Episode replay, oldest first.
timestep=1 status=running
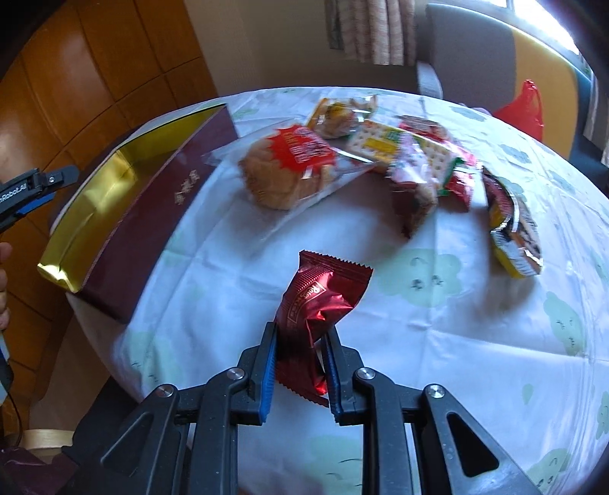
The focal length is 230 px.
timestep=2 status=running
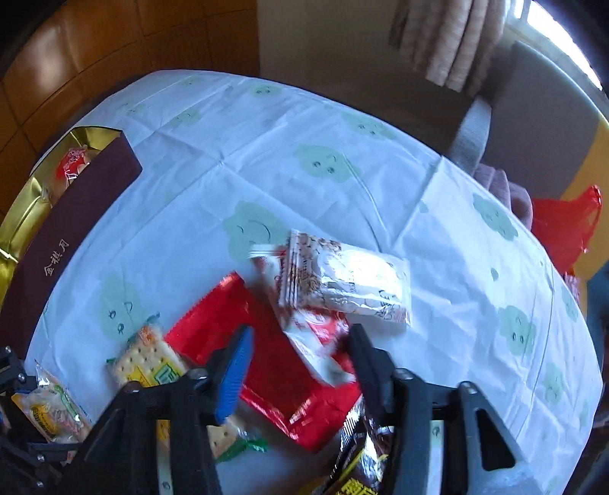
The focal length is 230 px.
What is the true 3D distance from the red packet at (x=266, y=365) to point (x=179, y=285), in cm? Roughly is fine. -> 8cm
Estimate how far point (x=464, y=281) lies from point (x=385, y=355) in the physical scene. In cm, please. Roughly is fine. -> 12cm
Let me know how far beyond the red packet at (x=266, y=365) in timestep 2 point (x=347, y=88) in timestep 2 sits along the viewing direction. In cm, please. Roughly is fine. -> 89cm
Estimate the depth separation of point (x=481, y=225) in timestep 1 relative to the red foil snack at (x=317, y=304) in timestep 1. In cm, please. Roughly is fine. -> 6cm
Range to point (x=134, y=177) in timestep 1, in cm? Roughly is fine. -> 31cm
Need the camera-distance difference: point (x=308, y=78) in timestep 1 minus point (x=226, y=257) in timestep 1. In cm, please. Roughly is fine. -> 91cm
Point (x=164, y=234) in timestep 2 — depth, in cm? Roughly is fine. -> 17cm
